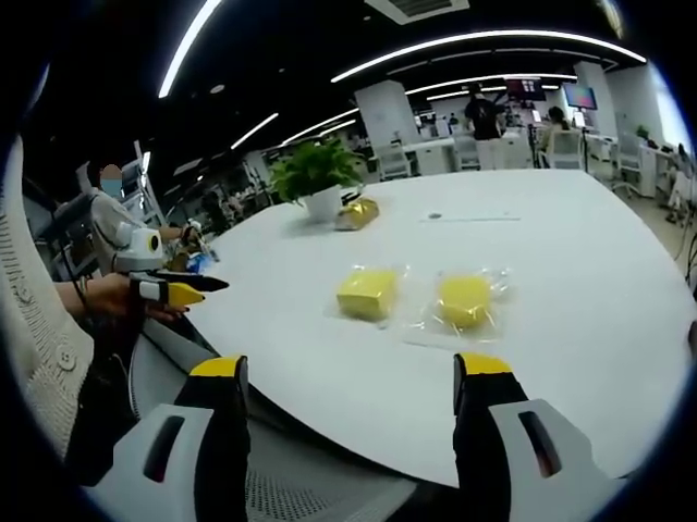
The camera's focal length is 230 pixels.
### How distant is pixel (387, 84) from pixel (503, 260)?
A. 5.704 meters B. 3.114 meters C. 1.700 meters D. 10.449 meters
A.

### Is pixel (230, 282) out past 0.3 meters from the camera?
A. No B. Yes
B.

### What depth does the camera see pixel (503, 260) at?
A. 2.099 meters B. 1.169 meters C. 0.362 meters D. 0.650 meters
C.

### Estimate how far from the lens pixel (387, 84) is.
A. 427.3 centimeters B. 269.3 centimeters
A.

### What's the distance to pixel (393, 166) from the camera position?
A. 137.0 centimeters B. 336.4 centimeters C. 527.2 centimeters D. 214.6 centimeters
B.

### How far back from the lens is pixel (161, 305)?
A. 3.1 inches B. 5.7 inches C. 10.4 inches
C.

